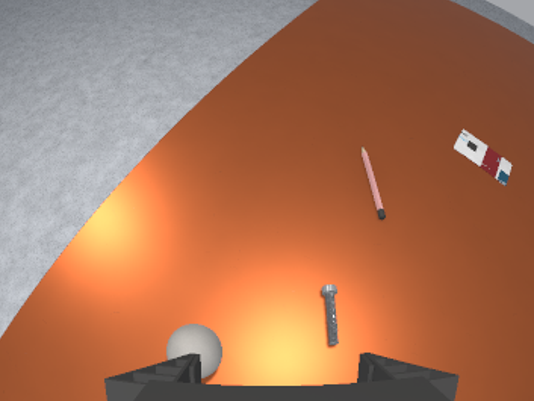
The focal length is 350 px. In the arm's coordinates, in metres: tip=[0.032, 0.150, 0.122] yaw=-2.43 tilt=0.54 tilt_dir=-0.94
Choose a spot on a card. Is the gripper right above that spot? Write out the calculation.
Card: at (483, 156)
Spot straight below the gripper: (265, 388)
Error right in the image ≈ 0.286 m
Error up in the image ≈ 0.259 m
Image right, in the arm's axes = (cos(yaw), sin(yaw)) = (cos(-2.43), sin(-2.43)) = (-0.757, -0.653)
Image up, in the arm's axes = (-sin(yaw), cos(yaw)) = (0.653, -0.757)
Move = error right × image right + error up × image up = 0.286 × (-0.757, -0.653) + 0.259 × (0.653, -0.757) = (-0.047, -0.383) m
Target = tip + move = (0.032, 0.150) + (-0.047, -0.383) = (-0.015, -0.233) m
Distance to move = √((-0.047)² + (-0.383)²) = 0.386 m
Lined up (within 0.02 m)? 0.386 ≥ 0.02, so no
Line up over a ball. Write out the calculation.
Ball: at (197, 344)
Spot straight below the gripper: (265, 388)
Error right in the image ≈ -0.047 m
Error up in the image ≈ 0.025 m
Image right, in the arm's axes = (cos(yaw), sin(yaw)) = (cos(-2.43), sin(-2.43)) = (-0.757, -0.653)
Image up, in the arm's axes = (-sin(yaw), cos(yaw)) = (0.653, -0.757)
Move = error right × image right + error up × image up = -0.047 × (-0.757, -0.653) + 0.025 × (0.653, -0.757) = (0.052, 0.012) m
Target = tip + move = (0.032, 0.150) + (0.052, 0.012) = (0.084, 0.162) m
Distance to move = √(0.052² + 0.012²) = 0.053 m
Already lined up (within 0.02 m)? 0.053 ≥ 0.02, so no
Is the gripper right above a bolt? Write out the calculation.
Bolt: at (332, 312)
Spot straight below the gripper: (265, 388)
Error right in the image ≈ 0.051 m
Error up in the image ≈ 0.059 m
Image right, in the arm's axes = (cos(yaw), sin(yaw)) = (cos(-2.43), sin(-2.43)) = (-0.757, -0.653)
Image up, in the arm's axes = (-sin(yaw), cos(yaw)) = (0.653, -0.757)
Move = error right × image right + error up × image up = 0.051 × (-0.757, -0.653) + 0.059 × (0.653, -0.757) = (0.000, -0.078) m
Target = tip + move = (0.032, 0.150) + (0.000, -0.078) = (0.032, 0.072) m
Distance to move = √(0.000² + (-0.078)²) = 0.078 m
Lined up (within 0.02 m)? 0.078 ≥ 0.02, so no
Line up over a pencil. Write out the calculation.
Pencil: at (372, 185)
Spot straight below the gripper: (265, 388)
Error right in the image ≈ 0.107 m
Error up in the image ≈ 0.190 m
Image right, in the arm's axes = (cos(yaw), sin(yaw)) = (cos(-2.43), sin(-2.43)) = (-0.757, -0.653)
Image up, in the arm's axes = (-sin(yaw), cos(yaw)) = (0.653, -0.757)
Move = error right × image right + error up × image up = 0.107 × (-0.757, -0.653) + 0.190 × (0.653, -0.757) = (0.043, -0.214) m
Target = tip + move = (0.032, 0.150) + (0.043, -0.214) = (0.075, -0.064) m
Distance to move = √(0.043² + (-0.214)²) = 0.218 m
Already lined up (within 0.02 m)? 0.218 ≥ 0.02, so no
